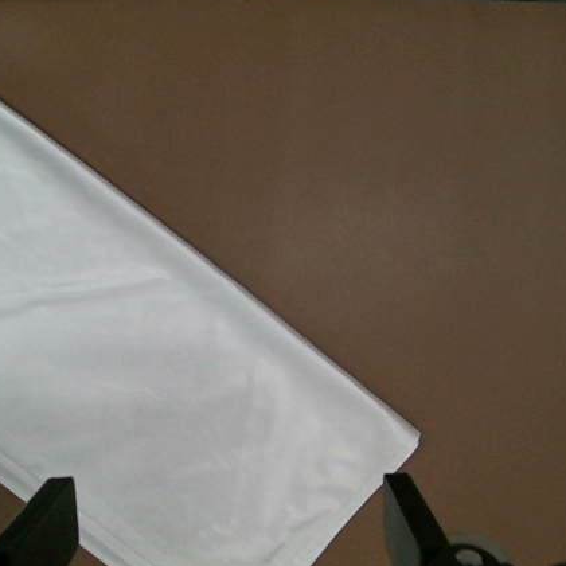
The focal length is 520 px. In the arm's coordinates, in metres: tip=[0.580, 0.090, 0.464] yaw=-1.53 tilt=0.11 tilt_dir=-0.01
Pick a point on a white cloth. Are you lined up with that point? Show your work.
White cloth: pixel (102, 371)
Going straight down, the gripper lands at: (250, 354)
Offset right in the picture ≈ -0.140 m
Offset up in the picture ≈ -0.015 m
Picture right, in the arm's axes = (cos(yaw), sin(yaw)) = (cos(-1.53), sin(-1.53)) = (0.041, -0.999)
Picture up, in the arm's axes = (-sin(yaw), cos(yaw)) = (0.999, 0.041)
Move = offset right × picture right + offset up × picture up = -0.140 × (0.041, -0.999) + (-0.015) × (0.999, 0.041) = (-0.021, 0.139) m
Target = tip + move = (0.580, 0.090) + (-0.021, 0.139) = (0.559, 0.229) m
Distance to move = √((-0.021)² + 0.139²) = 0.141 m
Lined up (within 0.02 m)? 0.141 ≥ 0.02, so no
